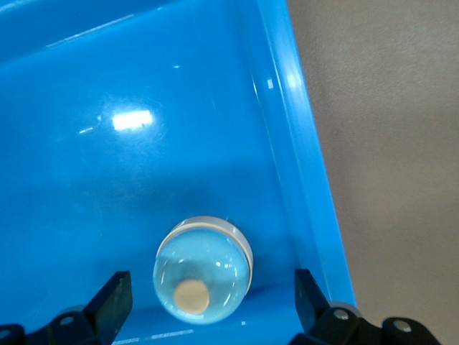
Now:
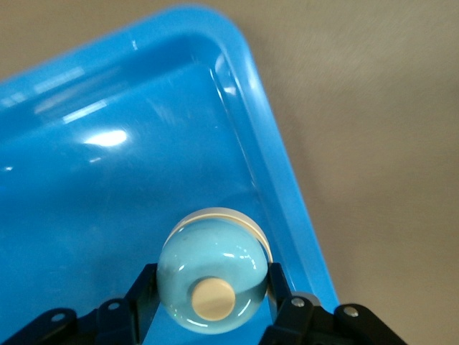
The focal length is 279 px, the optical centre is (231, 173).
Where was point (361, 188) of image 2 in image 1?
[393, 148]
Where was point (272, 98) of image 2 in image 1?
[298, 30]
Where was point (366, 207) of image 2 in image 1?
[397, 172]
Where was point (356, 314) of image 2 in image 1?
on the gripper
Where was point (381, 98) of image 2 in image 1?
[430, 38]
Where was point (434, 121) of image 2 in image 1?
out of view
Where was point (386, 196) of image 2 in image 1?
[424, 161]
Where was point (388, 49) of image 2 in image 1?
out of view
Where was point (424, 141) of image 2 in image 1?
out of view
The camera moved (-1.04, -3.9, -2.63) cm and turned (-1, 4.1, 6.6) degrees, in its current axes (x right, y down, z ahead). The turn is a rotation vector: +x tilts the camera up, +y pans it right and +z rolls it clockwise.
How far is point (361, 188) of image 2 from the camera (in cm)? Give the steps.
Match in image 1: (393, 148)
Lens distortion: small
Without the rotation = (393, 148) rotated by (1, -4.1, -6.6) degrees = (364, 127)
Disparity in y = 127 - 188 = -61 px
Pixels from centre = 127 - 173 = -46 px
Depth = (focal length × move down - pixels from centre × move ahead) / disparity = (279 × (-3.9) - (-46) × (-2.63)) / (-61) = (-1088.1 - 120.98) / (-61) = -1209.08 / (-61) = 19.8 cm
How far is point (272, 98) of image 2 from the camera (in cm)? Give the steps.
Match in image 1: (298, 30)
Lens distortion: small
Without the rotation = (298, 30) rotated by (1, -4.1, -6.6) degrees = (261, 20)
Disparity in y = 20 - 98 = -78 px
Pixels from centre = 20 - 173 = -153 px
Depth = (focal length × move down - pixels from centre × move ahead) / disparity = (279 × (-3.9) - (-153) × (-2.63)) / (-78) = (-1088.1 - 402.39) / (-78) = -1490.49 / (-78) = 19.1 cm
